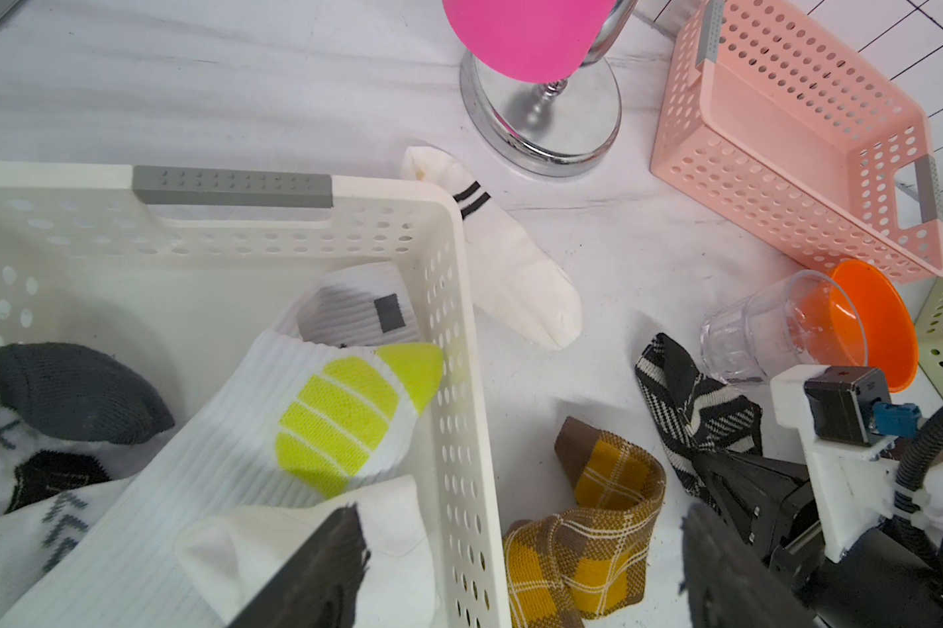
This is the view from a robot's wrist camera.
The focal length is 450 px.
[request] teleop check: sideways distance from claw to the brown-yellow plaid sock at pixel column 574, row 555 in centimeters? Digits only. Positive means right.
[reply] +3.6
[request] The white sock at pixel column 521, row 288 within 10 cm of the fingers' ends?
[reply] no
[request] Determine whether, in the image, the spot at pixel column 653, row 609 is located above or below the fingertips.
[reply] below
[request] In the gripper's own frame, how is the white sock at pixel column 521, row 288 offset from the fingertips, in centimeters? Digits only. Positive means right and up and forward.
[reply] +1.2, -6.5, +21.6
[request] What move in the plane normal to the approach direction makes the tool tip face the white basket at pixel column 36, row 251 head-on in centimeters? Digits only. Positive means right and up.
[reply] -21.9, +0.2
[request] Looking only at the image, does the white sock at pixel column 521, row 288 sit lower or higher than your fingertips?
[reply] higher
